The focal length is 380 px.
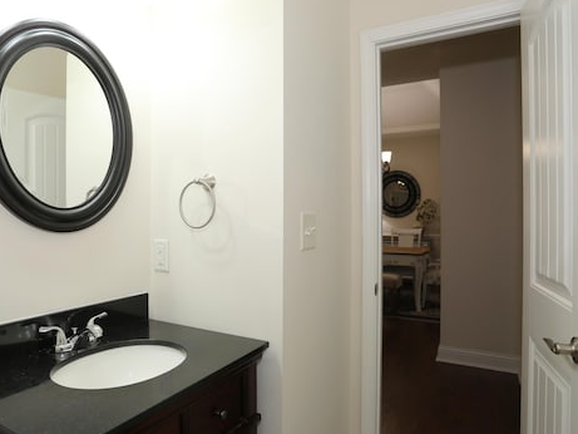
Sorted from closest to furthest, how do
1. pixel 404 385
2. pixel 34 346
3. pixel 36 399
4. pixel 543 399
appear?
pixel 36 399 < pixel 34 346 < pixel 543 399 < pixel 404 385

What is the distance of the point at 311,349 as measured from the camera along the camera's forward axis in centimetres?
150

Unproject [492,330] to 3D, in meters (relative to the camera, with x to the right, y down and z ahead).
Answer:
(1.68, 0.95, 3.35)

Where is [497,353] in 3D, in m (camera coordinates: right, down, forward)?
(1.71, 1.14, 3.34)

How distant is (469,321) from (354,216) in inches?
82.0

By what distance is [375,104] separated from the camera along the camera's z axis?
6.32 ft

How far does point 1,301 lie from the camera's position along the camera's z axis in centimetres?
105

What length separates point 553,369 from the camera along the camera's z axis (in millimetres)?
1267

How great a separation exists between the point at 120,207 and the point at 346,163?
1.09 metres

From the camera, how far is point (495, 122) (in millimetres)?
3330

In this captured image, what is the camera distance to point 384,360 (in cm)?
360

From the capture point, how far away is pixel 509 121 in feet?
10.8

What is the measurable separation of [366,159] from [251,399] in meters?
1.24

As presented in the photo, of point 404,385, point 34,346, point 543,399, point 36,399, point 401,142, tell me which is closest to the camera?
point 36,399

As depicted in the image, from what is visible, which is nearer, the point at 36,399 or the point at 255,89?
the point at 36,399

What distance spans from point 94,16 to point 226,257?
101cm

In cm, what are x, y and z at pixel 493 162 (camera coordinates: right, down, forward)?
(167, -45, 334)

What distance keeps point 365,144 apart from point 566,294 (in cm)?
104

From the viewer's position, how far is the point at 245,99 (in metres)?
1.34

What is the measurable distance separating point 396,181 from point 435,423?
4.76 m

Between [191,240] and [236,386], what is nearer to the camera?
[236,386]

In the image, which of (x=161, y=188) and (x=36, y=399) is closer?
(x=36, y=399)

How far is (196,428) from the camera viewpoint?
0.97 m
